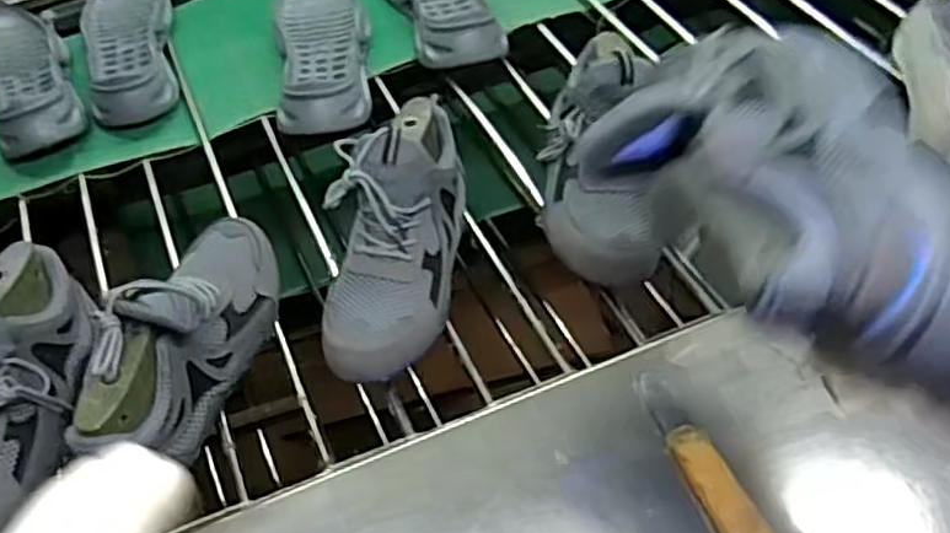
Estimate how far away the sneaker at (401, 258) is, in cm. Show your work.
Opposite edges: (405, 102), (397, 375)
Physical span parallel to the image plane ≈ 23.0 cm
Apparent span = √((405 - 397)² + (375 - 102)²) = 273 px
Focal length ≈ 780 px
Depth = focal length · physical span / apparent span = 780 · 23.0 / 273 = 65.7 cm
